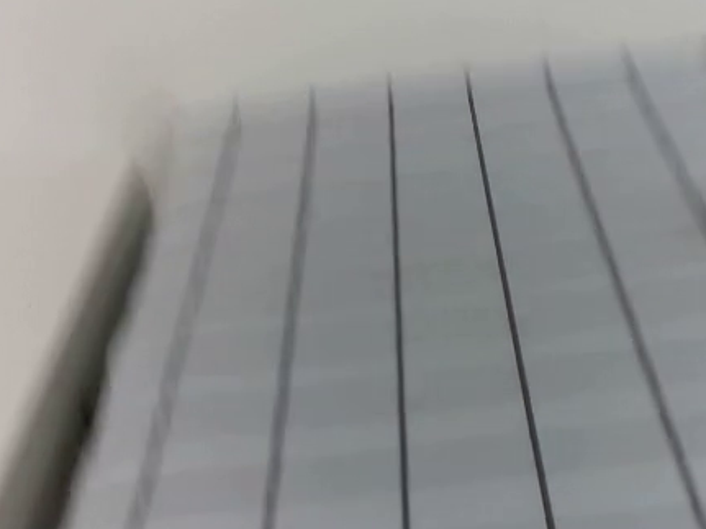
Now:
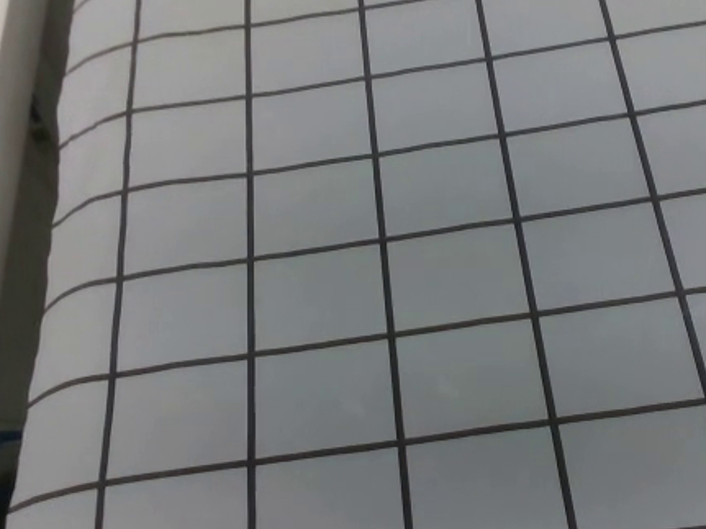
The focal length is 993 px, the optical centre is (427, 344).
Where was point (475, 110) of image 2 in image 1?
[496, 338]
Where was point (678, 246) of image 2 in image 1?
[693, 444]
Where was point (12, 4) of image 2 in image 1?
[85, 276]
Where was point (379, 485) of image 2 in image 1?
out of view
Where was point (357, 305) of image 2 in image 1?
[374, 491]
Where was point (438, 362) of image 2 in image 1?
out of view
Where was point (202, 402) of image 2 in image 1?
out of view
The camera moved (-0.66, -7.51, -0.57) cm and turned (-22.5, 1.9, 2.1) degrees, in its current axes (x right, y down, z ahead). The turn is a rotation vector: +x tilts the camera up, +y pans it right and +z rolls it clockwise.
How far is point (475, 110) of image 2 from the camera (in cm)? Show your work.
Same point in image 1: (496, 338)
Lens distortion: small
With the camera's turn undone = (496, 338) rotated by (22.5, -1.9, -2.1) degrees = (459, -76)
Shift in y = -76 − 110 = -186 px
Pixels from centre = -76 − 344 = -420 px
Depth = (focal length × move down − pixels from centre × move ahead) ÷ shift = (993 × (-7.51) − (-420) × (-0.57)) ÷ (-186) = (-7457.43 − 239.4) ÷ (-186) = -7696.83 ÷ (-186) = 41.4 cm
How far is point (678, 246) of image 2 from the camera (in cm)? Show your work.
Same point in image 1: (693, 444)
Lens distortion: small
With the camera's turn undone = (693, 444) rotated by (22.5, -1.9, -2.1) degrees = (664, 36)
Shift in y = 36 − 246 = -210 px
Pixels from centre = 36 − 344 = -308 px
Depth = (focal length × move down − pixels from centre × move ahead) ÷ shift = (993 × (-7.51) − (-308) × (-0.57)) ÷ (-210) = (-7457.43 − 175.56) ÷ (-210) = -7632.99 ÷ (-210) = 36.3 cm
